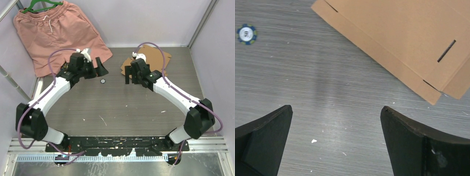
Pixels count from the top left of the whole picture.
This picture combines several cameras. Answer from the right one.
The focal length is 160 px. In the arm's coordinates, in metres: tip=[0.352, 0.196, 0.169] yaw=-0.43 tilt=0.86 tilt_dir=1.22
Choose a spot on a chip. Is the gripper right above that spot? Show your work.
Chip: at (246, 33)
Spot straight below the gripper: (343, 98)
Error right in the picture: about -0.186 m
Error up in the picture: about 0.125 m
Picture right, in the arm's axes = (cos(yaw), sin(yaw)) = (cos(-0.43), sin(-0.43)) = (0.909, -0.417)
Picture up, in the arm's axes = (-sin(yaw), cos(yaw)) = (0.417, 0.909)
Move = error right * picture right + error up * picture up = -0.186 * (0.909, -0.417) + 0.125 * (0.417, 0.909) = (-0.117, 0.191) m
Goal = tip + move = (0.352, 0.196) + (-0.117, 0.191) = (0.235, 0.387) m
Distance to move = sqrt((-0.117)^2 + 0.191^2) = 0.224 m
Lined up (within 0.02 m)? 0.224 >= 0.02, so no
